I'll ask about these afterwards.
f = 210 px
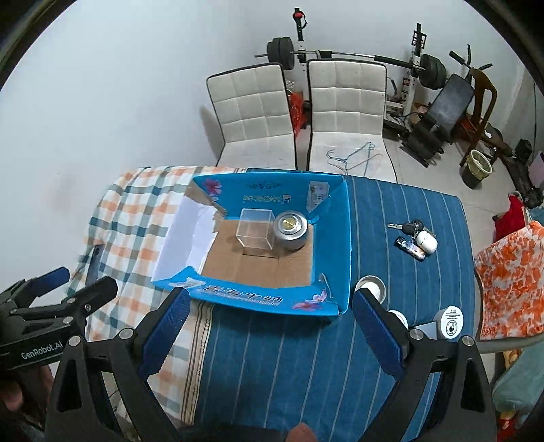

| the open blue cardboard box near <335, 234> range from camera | 35.1 centimeters |
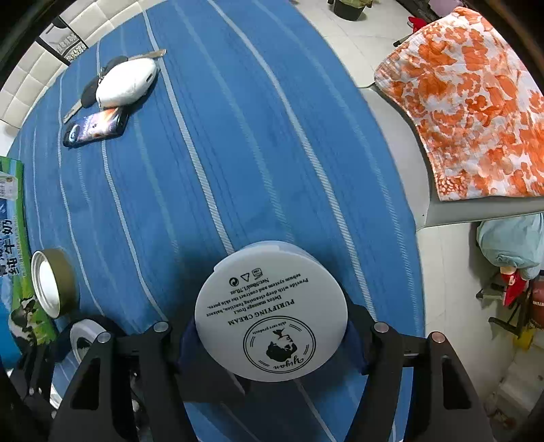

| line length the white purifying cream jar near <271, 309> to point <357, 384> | 12.7 centimeters |
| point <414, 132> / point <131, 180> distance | 57.7 centimeters |
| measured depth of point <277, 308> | 8.2 centimeters |
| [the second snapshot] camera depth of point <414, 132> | 39.2 centimeters |
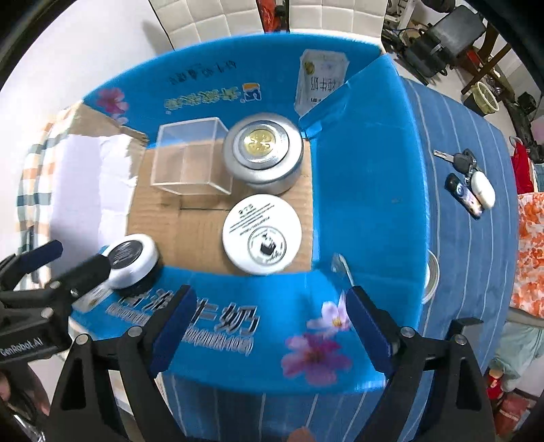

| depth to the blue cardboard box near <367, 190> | 13.9 centimeters |
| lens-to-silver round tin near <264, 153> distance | 15.4 centimeters |
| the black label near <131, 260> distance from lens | 17.2 centimeters |
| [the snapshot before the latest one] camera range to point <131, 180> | 11.8 centimeters |
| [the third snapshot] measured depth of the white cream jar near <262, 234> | 16.7 centimeters |
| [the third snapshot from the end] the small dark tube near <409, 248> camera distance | 37.6 centimeters |
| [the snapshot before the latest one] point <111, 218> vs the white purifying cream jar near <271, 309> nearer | The white purifying cream jar near <271, 309> |
